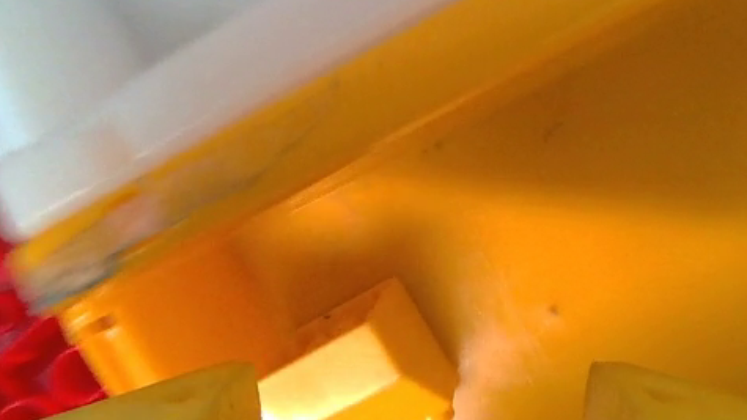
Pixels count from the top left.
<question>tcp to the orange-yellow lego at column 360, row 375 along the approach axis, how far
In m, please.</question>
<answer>0.02</answer>
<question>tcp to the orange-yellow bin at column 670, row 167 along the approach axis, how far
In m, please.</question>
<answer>0.06</answer>
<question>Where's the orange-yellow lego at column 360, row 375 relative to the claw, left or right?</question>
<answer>left</answer>
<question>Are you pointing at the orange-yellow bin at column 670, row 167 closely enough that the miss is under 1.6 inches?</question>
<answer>no</answer>
